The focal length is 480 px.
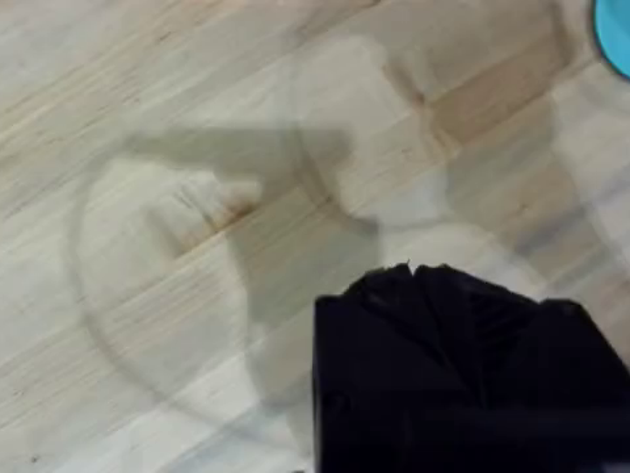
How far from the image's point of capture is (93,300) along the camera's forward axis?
0.37 meters

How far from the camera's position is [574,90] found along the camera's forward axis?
0.42 metres

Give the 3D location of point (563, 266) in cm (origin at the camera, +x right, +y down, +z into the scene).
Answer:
(22.1, 2.6, 43.0)

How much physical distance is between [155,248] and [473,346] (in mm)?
282

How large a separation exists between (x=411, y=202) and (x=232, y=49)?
0.614 ft

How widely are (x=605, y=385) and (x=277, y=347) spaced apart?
288 mm

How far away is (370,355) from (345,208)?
0.26 metres

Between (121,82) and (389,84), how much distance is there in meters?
0.21

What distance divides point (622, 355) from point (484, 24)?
32.3cm

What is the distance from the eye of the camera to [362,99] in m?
0.39

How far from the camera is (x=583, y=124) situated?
42.2cm

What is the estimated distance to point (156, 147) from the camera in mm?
364

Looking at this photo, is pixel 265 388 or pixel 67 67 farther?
pixel 265 388

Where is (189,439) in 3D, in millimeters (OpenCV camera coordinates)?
(-103, 166, 387)

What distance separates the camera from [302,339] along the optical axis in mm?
396

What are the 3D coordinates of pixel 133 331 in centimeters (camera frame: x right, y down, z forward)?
(-14.3, 7.5, 37.3)

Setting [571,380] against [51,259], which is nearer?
[571,380]

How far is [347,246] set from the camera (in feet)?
1.30

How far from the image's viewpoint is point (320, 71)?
1.249 ft

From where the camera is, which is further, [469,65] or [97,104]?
[469,65]

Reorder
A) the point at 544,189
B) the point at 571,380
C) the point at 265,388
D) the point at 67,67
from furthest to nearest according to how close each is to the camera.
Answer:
1. the point at 544,189
2. the point at 265,388
3. the point at 67,67
4. the point at 571,380

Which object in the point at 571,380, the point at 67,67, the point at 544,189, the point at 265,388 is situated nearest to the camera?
the point at 571,380

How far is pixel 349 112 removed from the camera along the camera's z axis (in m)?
0.39
